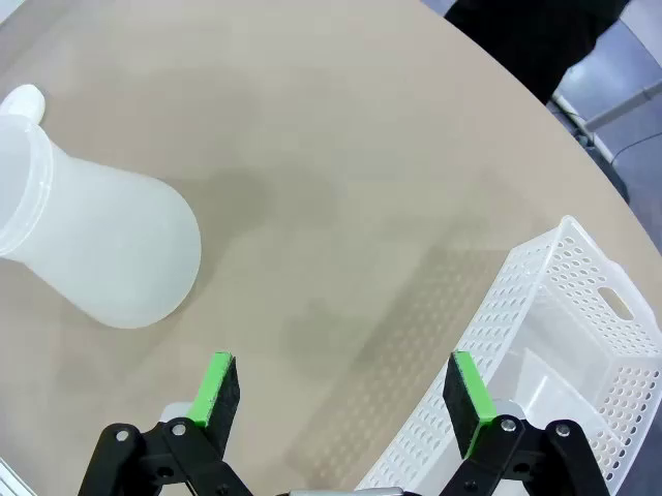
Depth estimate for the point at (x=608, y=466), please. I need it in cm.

around 23.1 cm

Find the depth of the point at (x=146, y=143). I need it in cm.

around 25.2 cm

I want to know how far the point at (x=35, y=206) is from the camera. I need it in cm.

around 8.8 cm

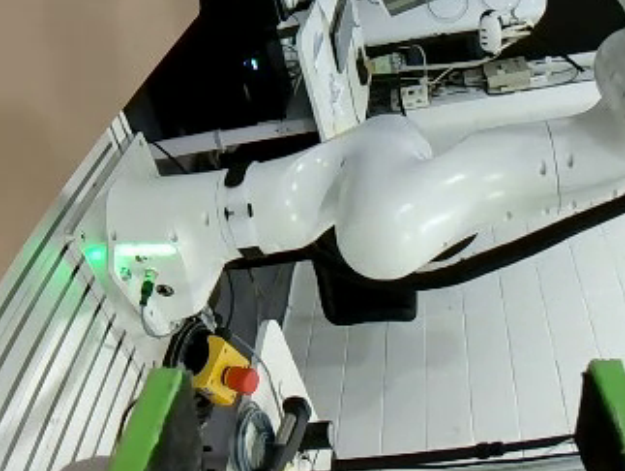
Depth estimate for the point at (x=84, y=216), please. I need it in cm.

around 79.7 cm

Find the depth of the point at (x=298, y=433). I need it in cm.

around 112.1 cm

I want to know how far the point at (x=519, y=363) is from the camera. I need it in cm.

around 303.9 cm

